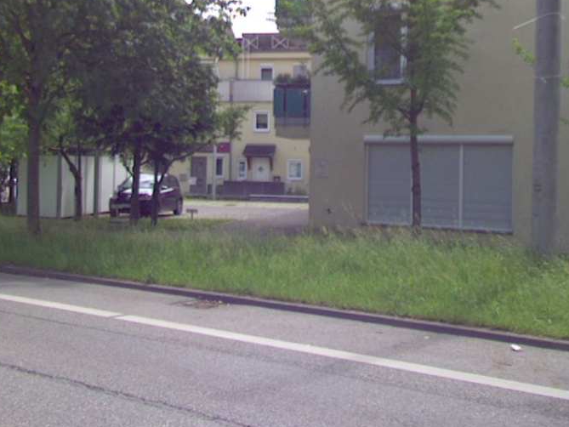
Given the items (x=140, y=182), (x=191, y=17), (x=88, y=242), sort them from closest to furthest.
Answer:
(x=191, y=17)
(x=88, y=242)
(x=140, y=182)

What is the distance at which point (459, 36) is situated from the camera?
16386 mm

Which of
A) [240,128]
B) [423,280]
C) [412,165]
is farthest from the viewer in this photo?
[240,128]

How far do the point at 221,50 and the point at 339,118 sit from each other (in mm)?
7641

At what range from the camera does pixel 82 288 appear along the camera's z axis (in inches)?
441

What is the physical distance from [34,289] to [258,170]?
40.3 meters

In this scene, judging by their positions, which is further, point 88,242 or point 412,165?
point 412,165

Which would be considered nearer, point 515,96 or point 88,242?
point 88,242

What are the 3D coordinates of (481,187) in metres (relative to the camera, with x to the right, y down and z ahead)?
(4.36, -0.58, 19.02)

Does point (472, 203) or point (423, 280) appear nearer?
point (423, 280)

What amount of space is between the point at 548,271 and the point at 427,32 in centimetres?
603

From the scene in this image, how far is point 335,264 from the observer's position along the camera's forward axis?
11178 mm

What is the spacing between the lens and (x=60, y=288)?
36.3ft

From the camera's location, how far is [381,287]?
32.8 ft

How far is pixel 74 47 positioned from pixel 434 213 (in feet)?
28.9

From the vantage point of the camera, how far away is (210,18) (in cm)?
1488

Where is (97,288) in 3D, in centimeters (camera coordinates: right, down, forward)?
(-248, 95, 1123)

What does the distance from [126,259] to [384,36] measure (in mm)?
7690

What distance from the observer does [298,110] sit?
24.5 meters

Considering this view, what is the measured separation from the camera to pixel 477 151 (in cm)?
1905

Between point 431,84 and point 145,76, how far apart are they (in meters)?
5.39

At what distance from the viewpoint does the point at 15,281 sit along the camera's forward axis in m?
11.7

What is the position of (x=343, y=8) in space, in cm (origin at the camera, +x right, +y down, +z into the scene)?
(116, -399, 1672)
